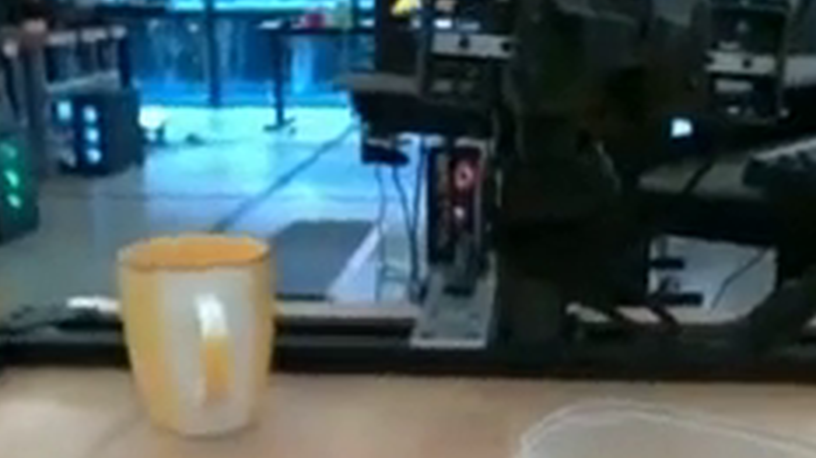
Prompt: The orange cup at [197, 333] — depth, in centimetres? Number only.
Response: 60.7

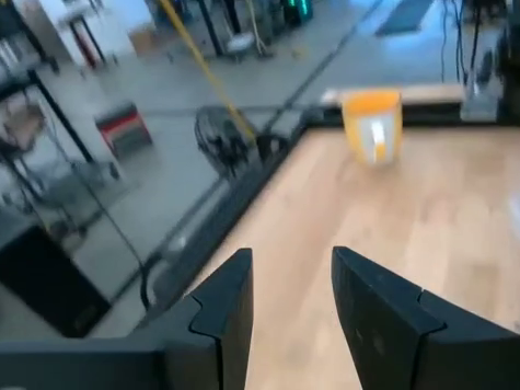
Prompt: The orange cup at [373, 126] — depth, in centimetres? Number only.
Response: 50.8

